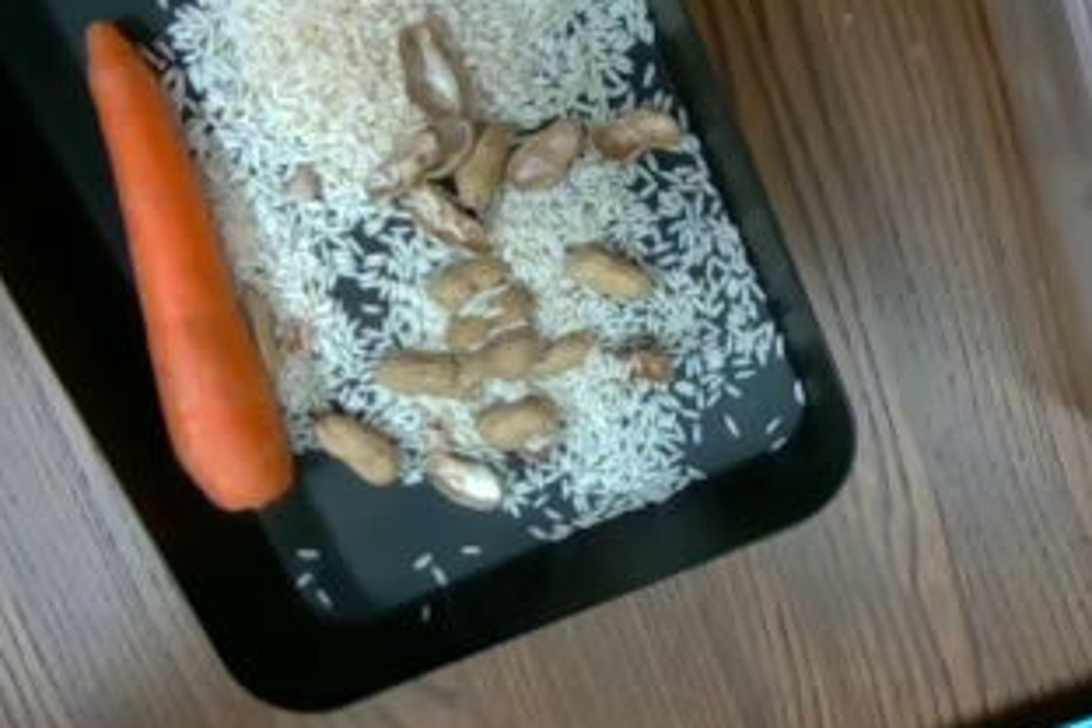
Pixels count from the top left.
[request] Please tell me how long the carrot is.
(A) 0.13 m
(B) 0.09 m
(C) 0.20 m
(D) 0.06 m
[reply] A
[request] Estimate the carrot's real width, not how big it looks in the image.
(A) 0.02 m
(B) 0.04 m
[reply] A
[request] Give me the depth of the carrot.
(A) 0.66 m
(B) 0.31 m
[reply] B
